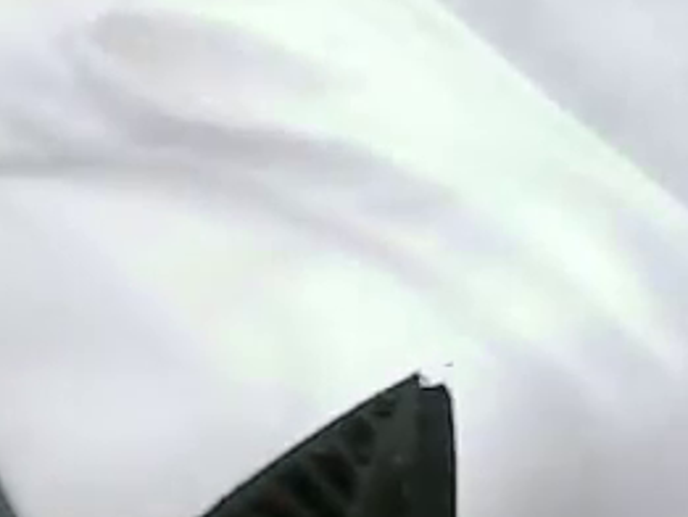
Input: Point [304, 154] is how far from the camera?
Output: 17.7 cm
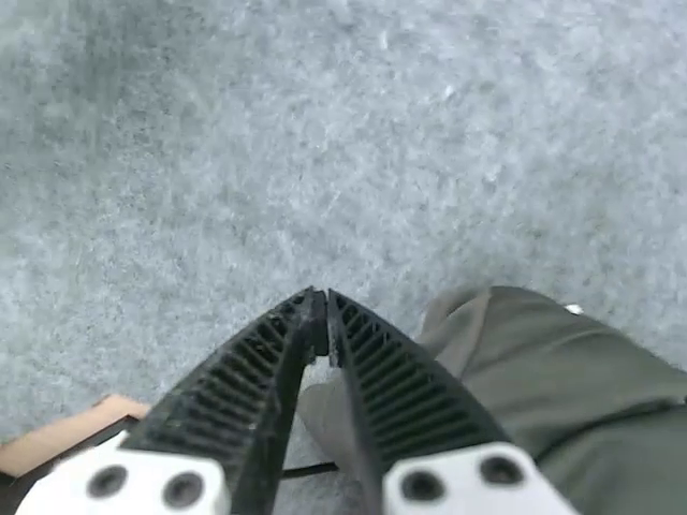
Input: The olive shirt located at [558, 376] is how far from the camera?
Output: 18.2 cm
